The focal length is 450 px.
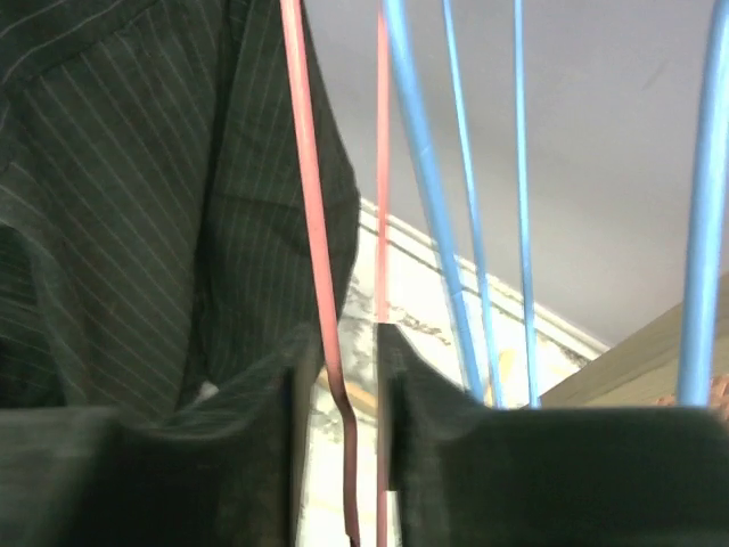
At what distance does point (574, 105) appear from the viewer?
350 millimetres

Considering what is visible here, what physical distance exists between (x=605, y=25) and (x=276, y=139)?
0.826 feet

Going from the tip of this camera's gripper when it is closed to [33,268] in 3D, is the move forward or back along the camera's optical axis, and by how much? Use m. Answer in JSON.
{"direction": "forward", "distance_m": 0.079}

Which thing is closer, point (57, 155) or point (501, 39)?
point (57, 155)

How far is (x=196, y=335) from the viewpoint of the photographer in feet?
1.528

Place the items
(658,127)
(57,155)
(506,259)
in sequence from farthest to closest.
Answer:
(506,259) → (658,127) → (57,155)

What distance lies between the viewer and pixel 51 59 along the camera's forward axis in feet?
0.714

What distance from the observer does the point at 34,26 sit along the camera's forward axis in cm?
20.4

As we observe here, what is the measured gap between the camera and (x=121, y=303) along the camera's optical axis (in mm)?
312

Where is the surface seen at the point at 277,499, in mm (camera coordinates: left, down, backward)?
(16, 41, -81)

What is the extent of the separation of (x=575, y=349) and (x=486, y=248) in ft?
0.540

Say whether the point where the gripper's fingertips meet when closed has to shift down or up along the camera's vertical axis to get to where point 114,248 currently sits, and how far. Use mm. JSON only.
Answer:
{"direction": "up", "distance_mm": 36}

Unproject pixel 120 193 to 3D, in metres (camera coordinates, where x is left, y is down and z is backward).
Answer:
(0.158, -0.053, -0.286)

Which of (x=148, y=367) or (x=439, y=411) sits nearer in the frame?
(x=439, y=411)

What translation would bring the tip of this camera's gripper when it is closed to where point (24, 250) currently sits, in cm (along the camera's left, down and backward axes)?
(16.7, -3.1, -7.5)

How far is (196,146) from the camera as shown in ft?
1.084

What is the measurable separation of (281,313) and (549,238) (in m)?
0.297

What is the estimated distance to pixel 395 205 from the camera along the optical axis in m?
0.615

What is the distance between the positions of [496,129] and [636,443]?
422mm

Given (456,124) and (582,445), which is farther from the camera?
(456,124)

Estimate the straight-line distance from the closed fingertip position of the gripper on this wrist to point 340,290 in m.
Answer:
0.323

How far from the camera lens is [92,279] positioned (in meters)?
0.285

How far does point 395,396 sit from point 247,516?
3.5cm

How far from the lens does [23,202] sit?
0.697ft

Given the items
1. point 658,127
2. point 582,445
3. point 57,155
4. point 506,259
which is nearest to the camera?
point 582,445

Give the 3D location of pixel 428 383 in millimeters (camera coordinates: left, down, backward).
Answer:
(-13, 22, -92)

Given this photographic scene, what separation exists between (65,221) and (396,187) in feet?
1.310
